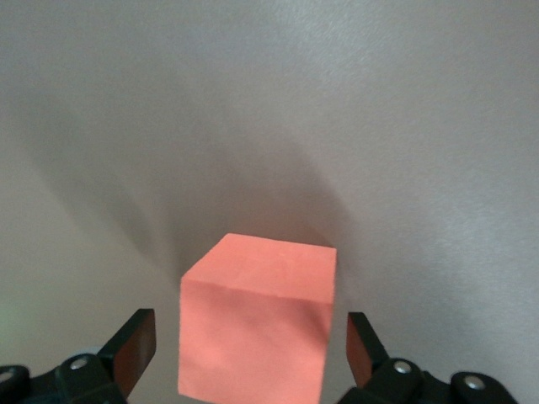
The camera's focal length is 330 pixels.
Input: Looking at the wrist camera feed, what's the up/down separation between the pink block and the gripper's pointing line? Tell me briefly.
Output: Estimate: 0.029 m up.
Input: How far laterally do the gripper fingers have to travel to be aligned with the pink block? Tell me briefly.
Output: It comes to 0.005 m to the right.
